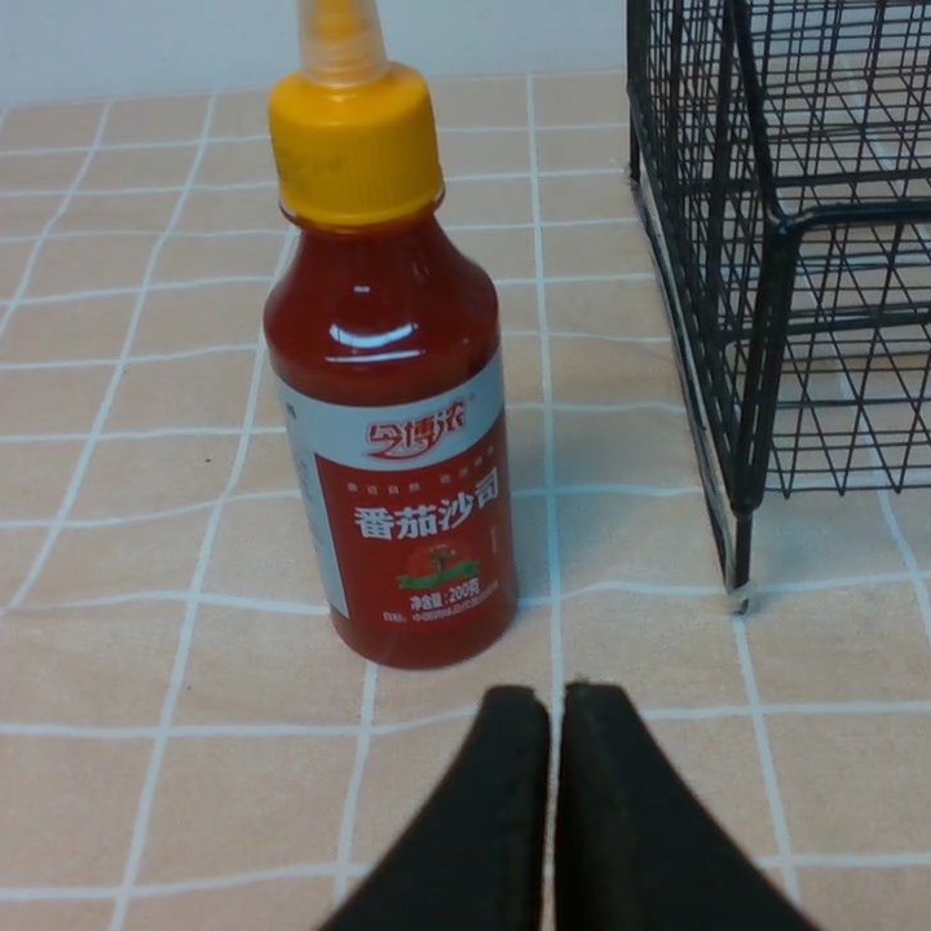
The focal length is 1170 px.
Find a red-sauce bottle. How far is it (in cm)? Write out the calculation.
Location: (384, 331)
Edge pixels: (266, 343), (497, 322)
Apparent span = sqrt((497 - 266)**2 + (343 - 322)**2) = 232 px
Actual span ~ 4.9 cm
Distance = focal length * actual span / apparent span = 1170 * 4.9 / 232 = 24.7 cm
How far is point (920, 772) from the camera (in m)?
0.277
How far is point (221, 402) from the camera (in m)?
0.388
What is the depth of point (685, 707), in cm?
29.2
